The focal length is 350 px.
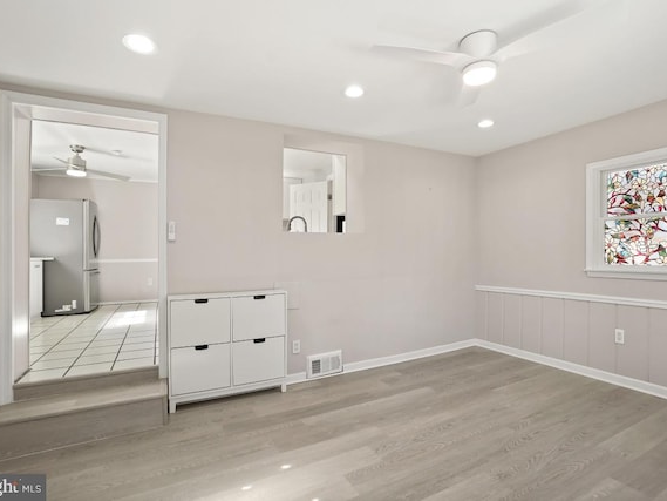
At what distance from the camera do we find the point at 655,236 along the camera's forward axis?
2.90 meters

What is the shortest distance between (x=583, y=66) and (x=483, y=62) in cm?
81

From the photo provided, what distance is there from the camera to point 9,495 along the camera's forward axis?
1801 mm

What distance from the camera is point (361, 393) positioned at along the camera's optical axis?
3.00 metres

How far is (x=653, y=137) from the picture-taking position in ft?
9.19

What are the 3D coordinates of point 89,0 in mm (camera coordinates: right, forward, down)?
(-1141, 1659, -1170)

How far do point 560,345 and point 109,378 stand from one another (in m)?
4.08

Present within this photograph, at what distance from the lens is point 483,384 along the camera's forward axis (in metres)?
3.14

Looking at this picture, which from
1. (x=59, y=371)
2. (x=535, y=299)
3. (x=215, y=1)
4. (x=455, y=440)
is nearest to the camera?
(x=215, y=1)

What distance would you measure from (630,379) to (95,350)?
4856 mm

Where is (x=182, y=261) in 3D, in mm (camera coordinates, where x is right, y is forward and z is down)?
(-1245, 2907, 87)

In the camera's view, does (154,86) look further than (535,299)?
No

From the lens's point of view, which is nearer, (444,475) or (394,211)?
(444,475)

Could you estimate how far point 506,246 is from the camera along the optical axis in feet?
13.3

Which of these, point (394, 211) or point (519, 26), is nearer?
point (519, 26)

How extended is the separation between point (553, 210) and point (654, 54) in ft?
5.51

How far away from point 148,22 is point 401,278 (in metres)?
3.07

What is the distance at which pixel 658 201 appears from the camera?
2.88 metres

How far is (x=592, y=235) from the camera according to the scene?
3219 millimetres

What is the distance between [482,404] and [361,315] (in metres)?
1.38

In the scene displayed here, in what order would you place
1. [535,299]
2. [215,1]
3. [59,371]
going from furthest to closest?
[535,299] → [59,371] → [215,1]

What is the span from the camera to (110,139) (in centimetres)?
433

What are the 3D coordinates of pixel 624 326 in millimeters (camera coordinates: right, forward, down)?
(2545, 3006, 667)
